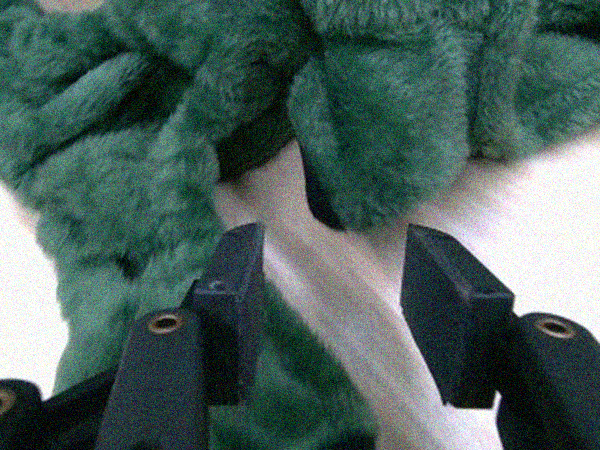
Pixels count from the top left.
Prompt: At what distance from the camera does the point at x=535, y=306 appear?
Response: 4.7 inches

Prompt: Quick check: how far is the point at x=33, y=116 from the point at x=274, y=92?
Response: 3.2 inches

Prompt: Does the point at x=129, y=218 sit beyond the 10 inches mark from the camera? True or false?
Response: false

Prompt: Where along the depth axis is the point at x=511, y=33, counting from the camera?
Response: 4.6 inches

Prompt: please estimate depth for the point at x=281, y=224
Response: 5.5 inches

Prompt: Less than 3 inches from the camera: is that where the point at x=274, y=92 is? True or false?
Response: false

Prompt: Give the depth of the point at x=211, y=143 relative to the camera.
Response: 4.8 inches

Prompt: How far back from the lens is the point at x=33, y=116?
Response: 5.2 inches

